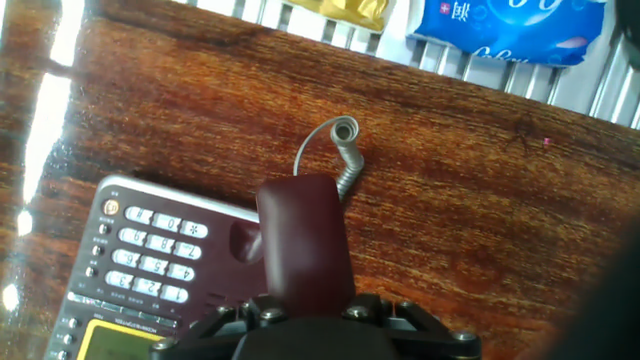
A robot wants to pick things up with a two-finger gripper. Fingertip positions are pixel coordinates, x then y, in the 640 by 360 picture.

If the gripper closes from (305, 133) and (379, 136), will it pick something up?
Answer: Yes

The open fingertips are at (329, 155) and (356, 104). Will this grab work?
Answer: Yes

